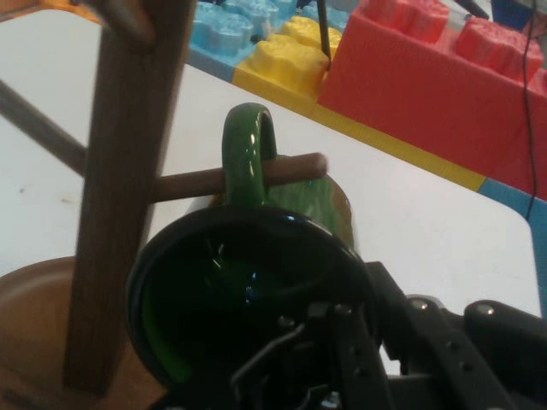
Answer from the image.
Report the depth value at point [92, 298]. (Unit: cm)
20.6 centimeters

Guess how far point [344, 63] is from the lens. (Unit: cm)
79.3 centimeters

Verify: the post seen at [129, 171] has smaller depth from the camera than point [372, 134]. Write 1 for yes and 0 for no.
1

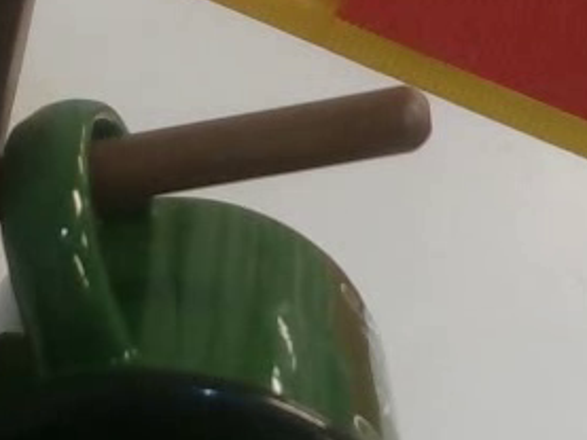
Report the depth value at the peg seen at [263, 151]. (Unit: cm)
17.8 centimeters

Guess how far point [388, 138] is from the lens. (Unit: cm)
17.3 centimeters

Verify: point [452, 5] has smaller depth from the camera than point [56, 360]. Write 1 for yes and 0 for no.
0

